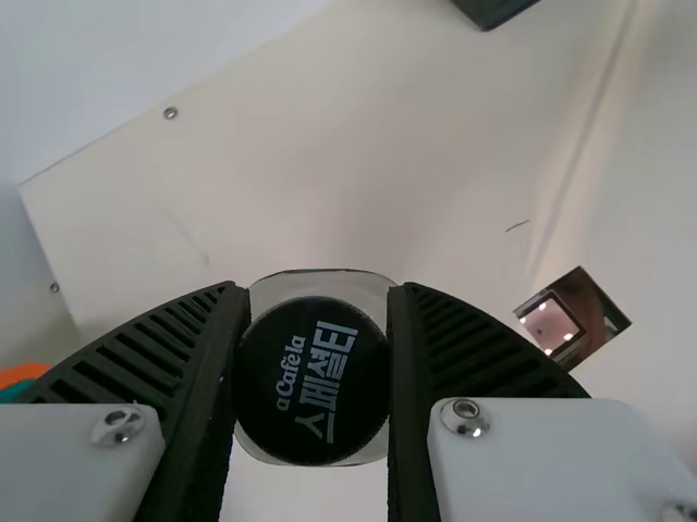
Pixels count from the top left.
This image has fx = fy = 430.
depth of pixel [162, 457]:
2.7 inches
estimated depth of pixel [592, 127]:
15.6 inches
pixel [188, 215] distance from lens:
15.7 inches
